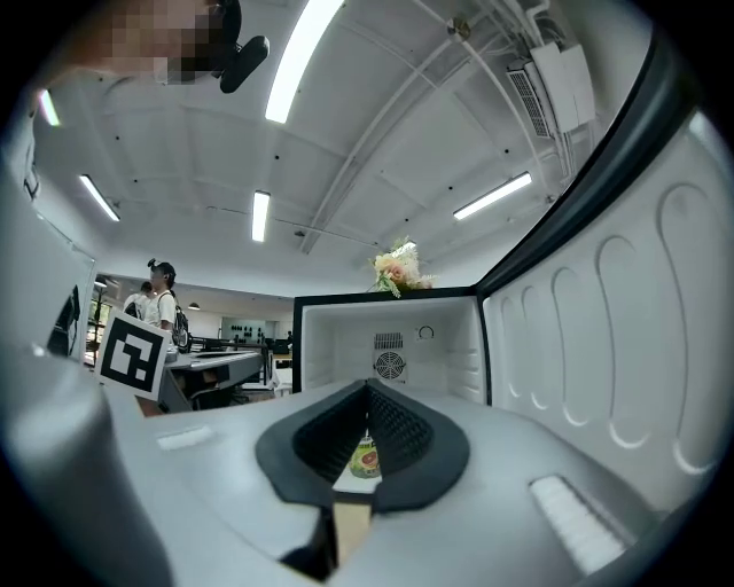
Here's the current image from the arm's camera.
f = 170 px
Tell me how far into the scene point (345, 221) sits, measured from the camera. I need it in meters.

3.457

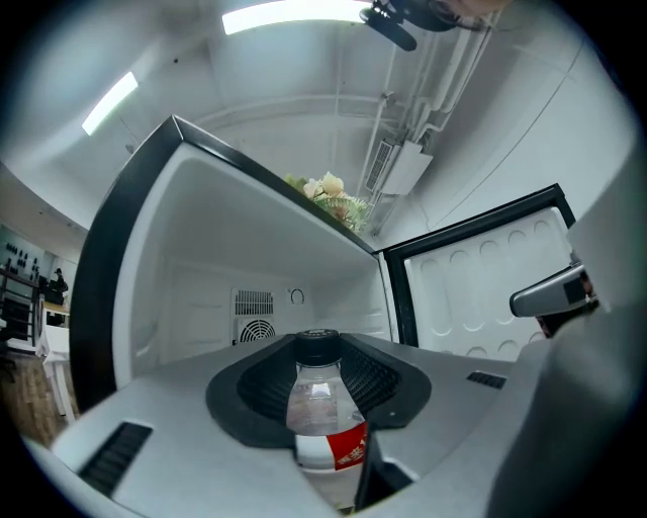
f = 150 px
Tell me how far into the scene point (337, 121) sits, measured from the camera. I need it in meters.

1.760

